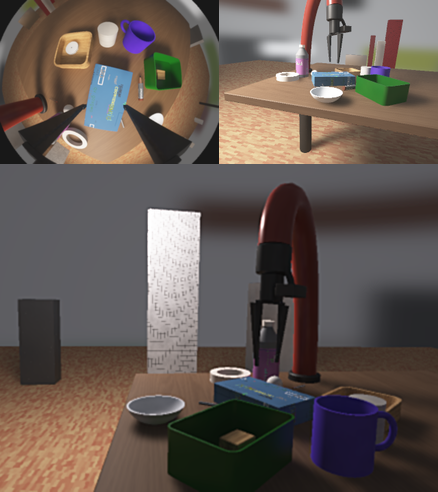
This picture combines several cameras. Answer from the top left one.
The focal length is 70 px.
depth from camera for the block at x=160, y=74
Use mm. 211 millimeters or so.
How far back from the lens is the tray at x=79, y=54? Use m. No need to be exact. Depth: 0.22 meters.
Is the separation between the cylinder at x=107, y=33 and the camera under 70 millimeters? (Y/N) N.
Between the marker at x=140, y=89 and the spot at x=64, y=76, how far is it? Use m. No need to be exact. Approximately 0.27 meters.
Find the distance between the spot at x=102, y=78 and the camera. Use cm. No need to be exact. Depth: 19 centimeters.
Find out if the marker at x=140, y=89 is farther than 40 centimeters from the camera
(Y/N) N.
